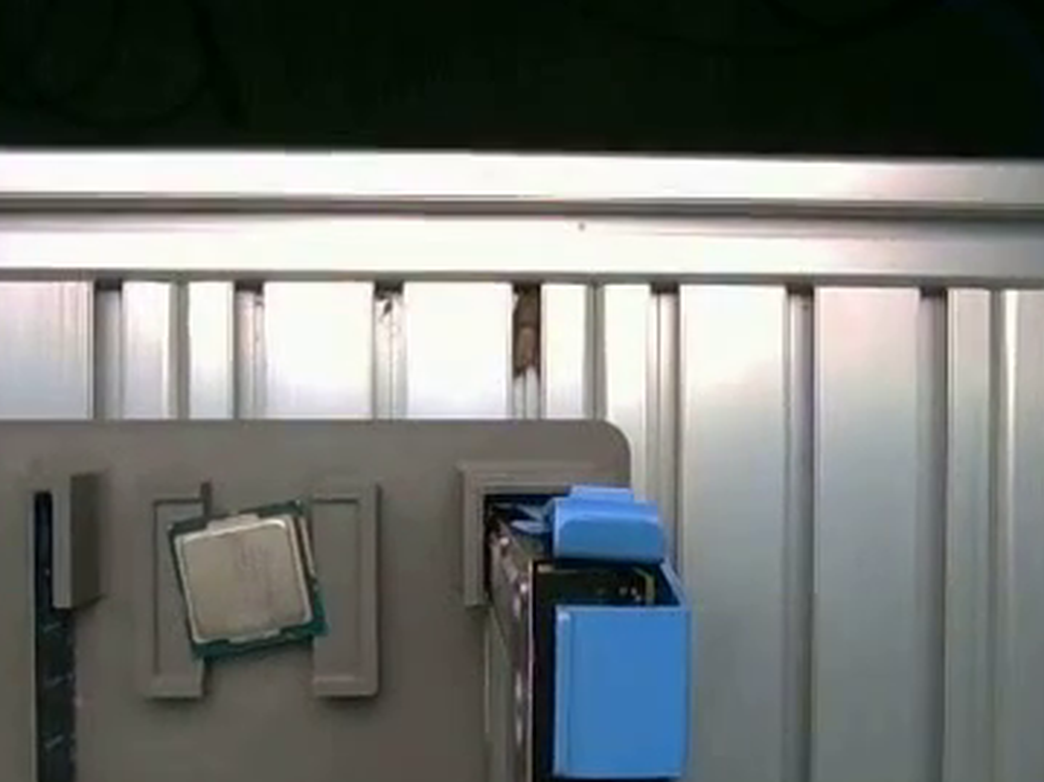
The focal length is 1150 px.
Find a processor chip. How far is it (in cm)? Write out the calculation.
Position in the image: (242, 568)
Edge pixels: (235, 516), (260, 647)
Span in the image = √((260 − 235)² + (647 − 516)²) = 133 px
Physical span ≈ 3.6 cm
Distance from the camera = focal length × physical span / span in the image = 1150 × 3.6 / 133 = 31.1 cm
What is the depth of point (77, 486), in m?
0.30
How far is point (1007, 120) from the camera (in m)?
1.12
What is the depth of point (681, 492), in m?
0.34
